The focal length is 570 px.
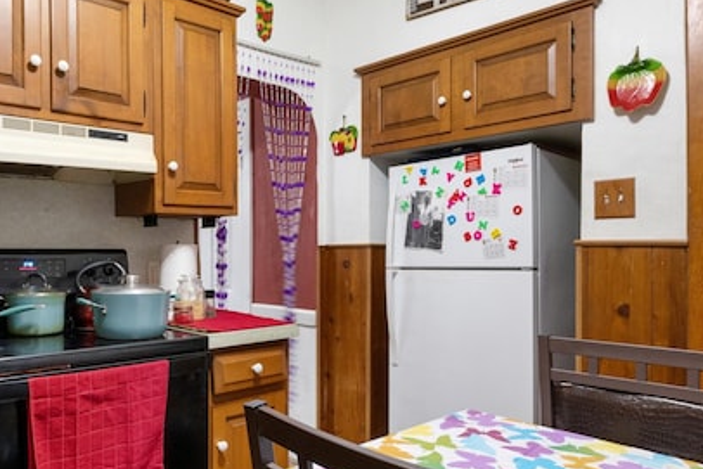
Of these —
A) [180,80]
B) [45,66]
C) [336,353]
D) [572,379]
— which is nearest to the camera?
[572,379]

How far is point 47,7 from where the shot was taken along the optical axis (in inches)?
70.0

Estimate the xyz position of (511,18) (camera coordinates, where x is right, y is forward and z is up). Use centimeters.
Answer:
(65, 258, 90)

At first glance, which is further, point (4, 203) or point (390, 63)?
point (390, 63)

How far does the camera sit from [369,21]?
310 centimetres

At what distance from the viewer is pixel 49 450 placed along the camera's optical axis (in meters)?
1.36

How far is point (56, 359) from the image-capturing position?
1.43 metres

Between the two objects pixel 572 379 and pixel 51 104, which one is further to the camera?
pixel 51 104

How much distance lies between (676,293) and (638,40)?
92cm

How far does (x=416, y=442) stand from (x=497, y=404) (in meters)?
1.32

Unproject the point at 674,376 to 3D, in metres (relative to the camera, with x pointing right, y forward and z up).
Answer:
(1.11, 2.14, -0.50)

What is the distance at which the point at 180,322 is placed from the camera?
2.12 metres

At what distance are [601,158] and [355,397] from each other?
1.59 metres

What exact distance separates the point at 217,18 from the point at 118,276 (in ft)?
3.60

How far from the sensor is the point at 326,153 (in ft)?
10.7

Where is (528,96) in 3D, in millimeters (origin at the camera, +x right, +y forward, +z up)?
(709, 2509, 561)

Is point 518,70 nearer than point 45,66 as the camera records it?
No

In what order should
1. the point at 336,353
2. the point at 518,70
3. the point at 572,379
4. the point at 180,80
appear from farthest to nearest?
the point at 336,353 → the point at 518,70 → the point at 180,80 → the point at 572,379

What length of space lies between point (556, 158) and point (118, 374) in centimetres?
193

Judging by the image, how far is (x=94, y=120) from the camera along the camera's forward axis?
6.19 feet

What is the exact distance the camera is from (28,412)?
136cm

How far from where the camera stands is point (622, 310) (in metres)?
2.25

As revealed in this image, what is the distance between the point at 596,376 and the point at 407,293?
130cm
